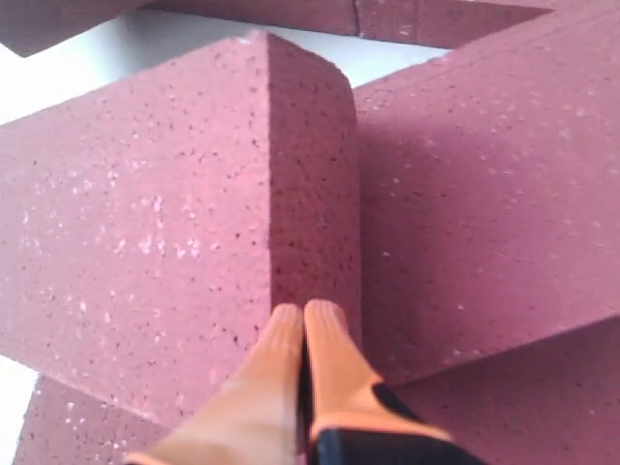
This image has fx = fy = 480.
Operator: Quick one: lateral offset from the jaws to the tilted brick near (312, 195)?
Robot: About 2 millimetres right, I think.
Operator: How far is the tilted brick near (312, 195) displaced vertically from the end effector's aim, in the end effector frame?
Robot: 26 millimetres up.
